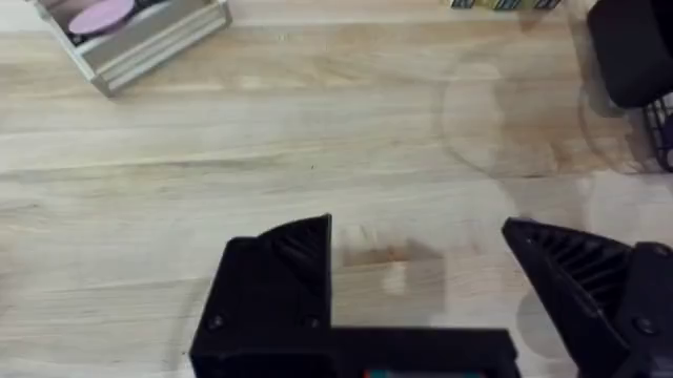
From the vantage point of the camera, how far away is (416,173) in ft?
1.54

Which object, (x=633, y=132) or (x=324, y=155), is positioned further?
(x=633, y=132)

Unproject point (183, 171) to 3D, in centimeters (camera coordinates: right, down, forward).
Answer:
(-17.7, -2.5, 45.2)

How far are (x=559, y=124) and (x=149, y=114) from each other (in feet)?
1.71

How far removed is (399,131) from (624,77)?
0.869 ft

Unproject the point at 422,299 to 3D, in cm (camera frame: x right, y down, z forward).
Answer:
(10.1, 12.1, 43.4)

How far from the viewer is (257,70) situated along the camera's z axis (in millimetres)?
491

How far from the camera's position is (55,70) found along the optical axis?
1.550ft

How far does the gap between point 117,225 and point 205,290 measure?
125 millimetres

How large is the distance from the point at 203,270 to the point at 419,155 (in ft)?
0.95

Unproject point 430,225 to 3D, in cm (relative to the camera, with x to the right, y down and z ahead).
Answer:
(11.6, 3.8, 45.6)

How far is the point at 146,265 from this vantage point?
1.388 feet

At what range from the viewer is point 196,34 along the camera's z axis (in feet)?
1.60

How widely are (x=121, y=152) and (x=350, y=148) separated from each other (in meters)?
0.27

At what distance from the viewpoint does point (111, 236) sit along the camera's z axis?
428mm

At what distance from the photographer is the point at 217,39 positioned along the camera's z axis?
19.61 inches

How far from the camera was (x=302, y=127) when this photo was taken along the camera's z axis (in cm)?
47.6

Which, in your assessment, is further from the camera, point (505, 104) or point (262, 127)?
point (505, 104)

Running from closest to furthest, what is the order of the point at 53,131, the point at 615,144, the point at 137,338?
1. the point at 137,338
2. the point at 53,131
3. the point at 615,144

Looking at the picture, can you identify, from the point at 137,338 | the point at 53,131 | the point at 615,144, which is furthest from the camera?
the point at 615,144

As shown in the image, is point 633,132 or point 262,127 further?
point 633,132

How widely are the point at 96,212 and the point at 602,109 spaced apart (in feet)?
2.12

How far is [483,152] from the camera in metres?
0.48
